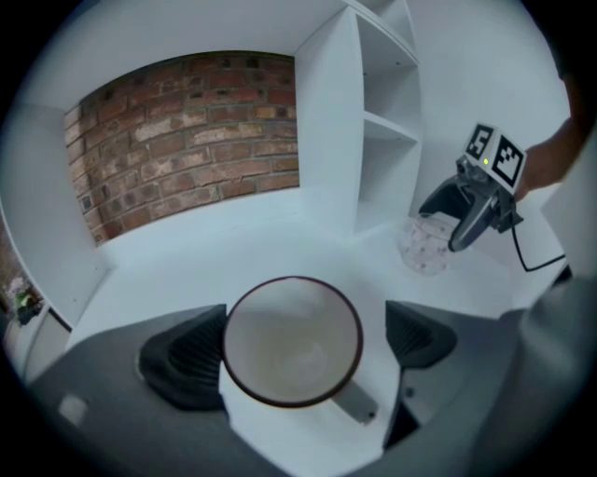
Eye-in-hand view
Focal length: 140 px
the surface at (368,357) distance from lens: 11 centimeters.
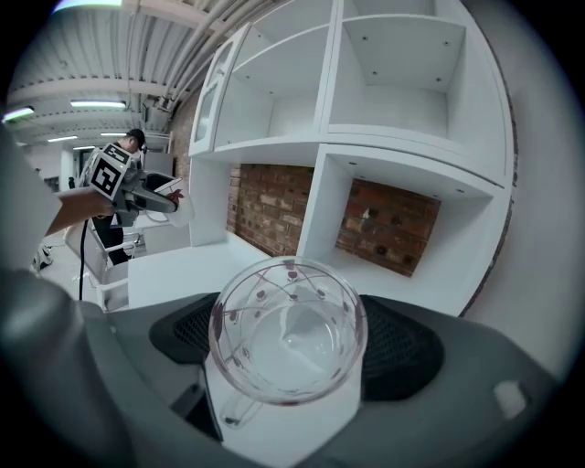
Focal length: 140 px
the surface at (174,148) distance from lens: 205 centimeters.
